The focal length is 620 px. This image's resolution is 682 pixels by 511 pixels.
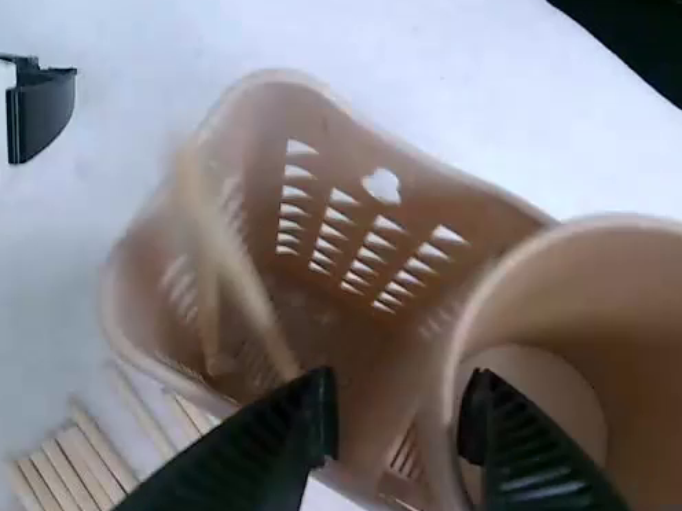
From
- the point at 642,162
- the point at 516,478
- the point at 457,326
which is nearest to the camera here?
the point at 516,478

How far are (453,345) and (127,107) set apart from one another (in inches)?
9.74

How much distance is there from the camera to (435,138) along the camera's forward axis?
0.337 meters

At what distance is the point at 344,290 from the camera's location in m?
0.274

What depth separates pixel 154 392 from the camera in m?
0.276

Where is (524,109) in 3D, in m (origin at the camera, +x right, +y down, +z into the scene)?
(0.104, -0.083, 0.351)

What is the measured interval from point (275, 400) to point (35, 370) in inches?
7.74

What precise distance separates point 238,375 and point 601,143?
9.44 inches

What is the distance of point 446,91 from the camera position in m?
0.347

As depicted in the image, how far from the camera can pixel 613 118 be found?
35.7 centimetres

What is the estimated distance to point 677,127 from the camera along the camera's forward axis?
1.184 feet

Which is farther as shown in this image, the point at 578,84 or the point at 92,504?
the point at 578,84

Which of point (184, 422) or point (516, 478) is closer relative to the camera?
point (516, 478)

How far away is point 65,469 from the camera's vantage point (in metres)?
0.261

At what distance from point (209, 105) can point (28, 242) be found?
0.358 feet

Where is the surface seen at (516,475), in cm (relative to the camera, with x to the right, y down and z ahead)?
(2.7, 3.4, 9.3)

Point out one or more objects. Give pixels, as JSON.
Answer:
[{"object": "paper cup", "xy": [627, 368]}]

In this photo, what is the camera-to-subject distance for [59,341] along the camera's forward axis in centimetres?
27.8
